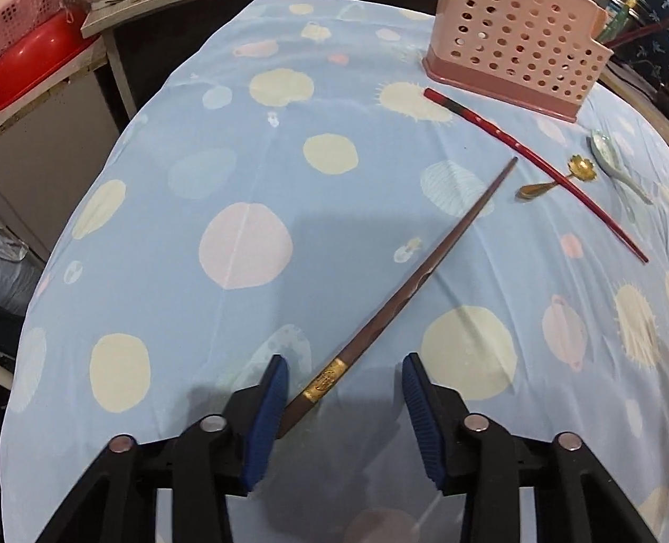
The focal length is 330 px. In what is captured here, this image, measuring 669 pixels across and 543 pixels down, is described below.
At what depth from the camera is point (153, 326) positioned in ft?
0.410

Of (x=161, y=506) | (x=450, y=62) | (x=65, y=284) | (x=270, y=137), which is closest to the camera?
(x=161, y=506)

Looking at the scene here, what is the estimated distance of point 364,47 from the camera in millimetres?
282

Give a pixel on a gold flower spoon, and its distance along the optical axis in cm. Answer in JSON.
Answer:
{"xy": [581, 167], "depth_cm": 20.9}

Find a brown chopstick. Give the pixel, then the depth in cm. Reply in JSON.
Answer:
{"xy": [416, 276], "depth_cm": 15.2}

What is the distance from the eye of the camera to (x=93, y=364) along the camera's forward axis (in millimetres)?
112

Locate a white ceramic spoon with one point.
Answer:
[613, 159]

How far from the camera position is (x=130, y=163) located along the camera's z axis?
177 millimetres

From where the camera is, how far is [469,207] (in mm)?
179

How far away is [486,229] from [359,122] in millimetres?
112

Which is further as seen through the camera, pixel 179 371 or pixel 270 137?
pixel 270 137

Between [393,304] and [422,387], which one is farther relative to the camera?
[393,304]

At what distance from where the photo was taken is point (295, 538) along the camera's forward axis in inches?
3.46

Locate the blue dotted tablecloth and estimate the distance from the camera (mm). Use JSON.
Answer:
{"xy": [247, 156], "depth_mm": 182}

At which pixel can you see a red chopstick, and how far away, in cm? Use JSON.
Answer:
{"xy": [459, 107], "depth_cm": 23.2}

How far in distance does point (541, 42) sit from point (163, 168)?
0.332 metres

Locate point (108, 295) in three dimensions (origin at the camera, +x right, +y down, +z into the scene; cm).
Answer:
(-11.0, 1.1, 13.0)

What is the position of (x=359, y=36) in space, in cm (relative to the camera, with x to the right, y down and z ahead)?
(2.7, -26.9, 29.9)

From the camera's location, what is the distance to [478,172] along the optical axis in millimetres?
196

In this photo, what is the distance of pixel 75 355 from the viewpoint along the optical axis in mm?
112

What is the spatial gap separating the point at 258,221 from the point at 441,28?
0.822ft

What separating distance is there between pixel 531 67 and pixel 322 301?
0.301m
